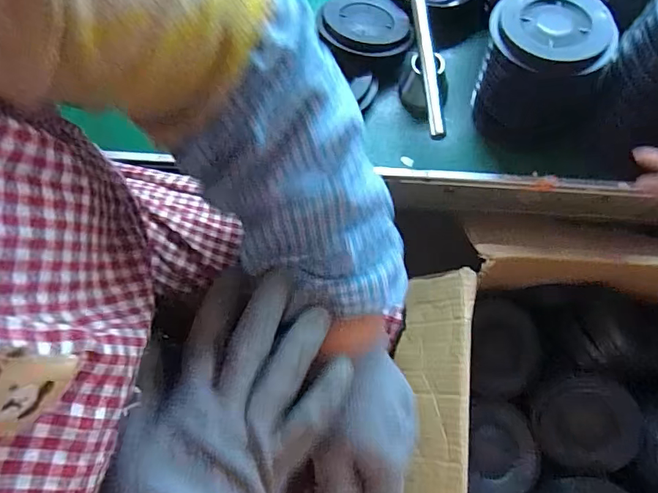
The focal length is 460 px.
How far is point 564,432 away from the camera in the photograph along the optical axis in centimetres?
57.1

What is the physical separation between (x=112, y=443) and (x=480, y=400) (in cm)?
48.0

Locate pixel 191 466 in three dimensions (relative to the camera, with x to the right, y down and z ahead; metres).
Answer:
(-0.069, 0.112, 0.262)

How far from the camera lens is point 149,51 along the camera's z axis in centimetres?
20.9

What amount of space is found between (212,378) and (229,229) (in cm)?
15.6

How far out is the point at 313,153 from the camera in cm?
26.5

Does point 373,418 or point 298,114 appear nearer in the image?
point 298,114

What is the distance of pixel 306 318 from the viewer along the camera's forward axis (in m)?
0.284

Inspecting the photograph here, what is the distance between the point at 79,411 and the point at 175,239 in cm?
18.9

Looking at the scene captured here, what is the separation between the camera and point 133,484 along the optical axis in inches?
10.24

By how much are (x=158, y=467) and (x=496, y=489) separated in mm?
466

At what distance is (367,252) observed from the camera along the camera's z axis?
285mm

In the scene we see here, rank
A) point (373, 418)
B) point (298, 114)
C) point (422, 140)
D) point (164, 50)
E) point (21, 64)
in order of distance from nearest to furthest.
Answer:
1. point (21, 64)
2. point (164, 50)
3. point (298, 114)
4. point (373, 418)
5. point (422, 140)

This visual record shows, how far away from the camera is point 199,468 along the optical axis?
0.262m

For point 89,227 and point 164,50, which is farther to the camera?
point 89,227

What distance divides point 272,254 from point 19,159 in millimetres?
131

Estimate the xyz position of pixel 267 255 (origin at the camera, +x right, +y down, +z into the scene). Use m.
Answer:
(-0.036, 0.004, 0.289)

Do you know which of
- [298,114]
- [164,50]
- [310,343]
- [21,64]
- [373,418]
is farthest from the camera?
[373,418]

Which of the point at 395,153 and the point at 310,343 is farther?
the point at 395,153

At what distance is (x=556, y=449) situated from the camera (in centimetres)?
57.1

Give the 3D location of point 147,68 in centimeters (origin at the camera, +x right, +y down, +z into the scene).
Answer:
(-8.2, -8.2, 21.5)

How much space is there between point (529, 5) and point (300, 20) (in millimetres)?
319

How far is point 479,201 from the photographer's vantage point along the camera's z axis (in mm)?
648
